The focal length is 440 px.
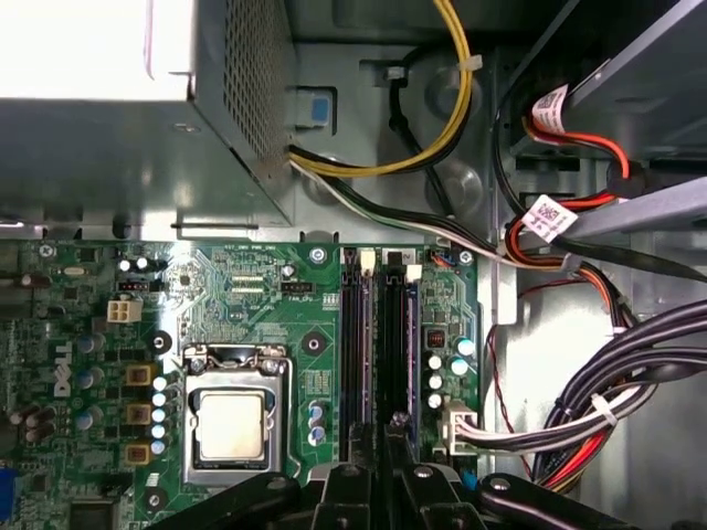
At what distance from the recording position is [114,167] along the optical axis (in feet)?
0.38

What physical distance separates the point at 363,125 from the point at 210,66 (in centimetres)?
15.4

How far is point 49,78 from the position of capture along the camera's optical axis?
7.4cm

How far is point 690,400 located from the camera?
0.770 feet

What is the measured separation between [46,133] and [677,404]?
11.72 inches

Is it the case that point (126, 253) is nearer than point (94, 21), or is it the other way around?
point (94, 21)

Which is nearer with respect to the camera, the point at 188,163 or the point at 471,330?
the point at 188,163

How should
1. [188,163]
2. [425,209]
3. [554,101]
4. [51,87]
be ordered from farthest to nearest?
[425,209], [554,101], [188,163], [51,87]

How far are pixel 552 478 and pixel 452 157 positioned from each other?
15.5cm

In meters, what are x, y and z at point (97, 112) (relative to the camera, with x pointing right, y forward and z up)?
(-0.047, 0.079, 0.029)

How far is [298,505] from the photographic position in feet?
0.32

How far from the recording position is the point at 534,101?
0.563ft

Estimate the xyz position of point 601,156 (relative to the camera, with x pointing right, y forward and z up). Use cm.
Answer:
(12.6, 22.0, 5.8)

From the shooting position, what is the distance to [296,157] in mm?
203

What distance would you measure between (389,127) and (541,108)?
0.279 feet

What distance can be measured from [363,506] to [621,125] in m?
0.18

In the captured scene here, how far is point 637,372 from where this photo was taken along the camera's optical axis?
16.1 centimetres

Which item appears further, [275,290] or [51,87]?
[275,290]

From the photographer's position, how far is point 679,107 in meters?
0.16

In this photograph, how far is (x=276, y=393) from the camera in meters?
0.21

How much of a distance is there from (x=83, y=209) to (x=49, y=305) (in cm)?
6.4

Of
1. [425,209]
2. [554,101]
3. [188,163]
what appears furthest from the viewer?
[425,209]

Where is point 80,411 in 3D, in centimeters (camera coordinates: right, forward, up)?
(-13.2, 20.9, -6.8)
